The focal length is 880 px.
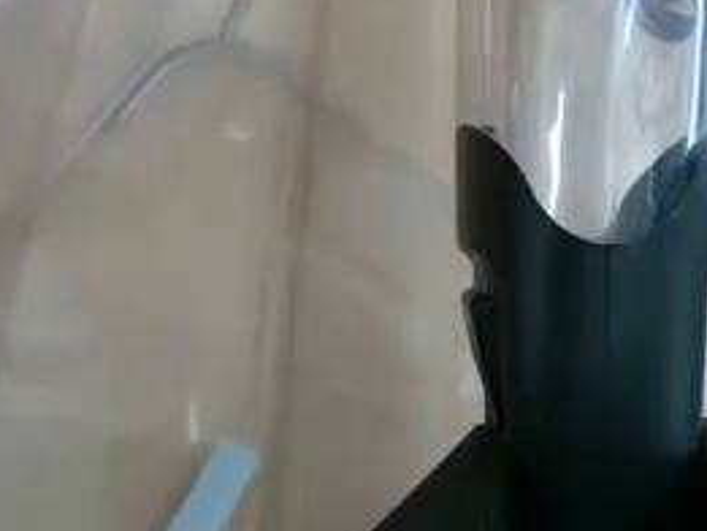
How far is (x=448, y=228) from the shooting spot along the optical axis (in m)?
0.234

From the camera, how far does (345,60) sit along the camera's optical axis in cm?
23.6

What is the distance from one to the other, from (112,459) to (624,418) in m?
0.126

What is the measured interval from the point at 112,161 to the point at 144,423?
57 mm

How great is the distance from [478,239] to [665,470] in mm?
31

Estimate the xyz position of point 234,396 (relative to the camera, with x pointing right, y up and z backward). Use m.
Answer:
(-0.025, -0.028, -0.197)

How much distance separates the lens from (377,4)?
24.6cm

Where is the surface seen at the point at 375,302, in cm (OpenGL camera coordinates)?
(0.6, -0.9, -21.8)

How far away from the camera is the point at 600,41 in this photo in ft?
0.276

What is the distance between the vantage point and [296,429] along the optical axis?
0.657 ft

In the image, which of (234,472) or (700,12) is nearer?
(700,12)

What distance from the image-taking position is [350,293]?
0.709ft

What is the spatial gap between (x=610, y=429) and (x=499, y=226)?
2.3 centimetres

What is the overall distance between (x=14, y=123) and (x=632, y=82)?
0.483 ft

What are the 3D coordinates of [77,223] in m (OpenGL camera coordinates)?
(-0.055, 0.008, -0.195)

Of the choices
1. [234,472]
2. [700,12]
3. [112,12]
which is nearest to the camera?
[700,12]

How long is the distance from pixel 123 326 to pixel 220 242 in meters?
0.029

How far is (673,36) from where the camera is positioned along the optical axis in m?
0.084

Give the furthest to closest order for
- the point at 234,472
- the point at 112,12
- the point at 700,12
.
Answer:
the point at 112,12, the point at 234,472, the point at 700,12

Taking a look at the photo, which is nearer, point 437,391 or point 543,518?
point 543,518

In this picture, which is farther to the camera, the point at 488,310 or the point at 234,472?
the point at 234,472

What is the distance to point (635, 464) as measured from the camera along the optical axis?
8.3 centimetres

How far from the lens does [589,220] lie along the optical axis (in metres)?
0.083
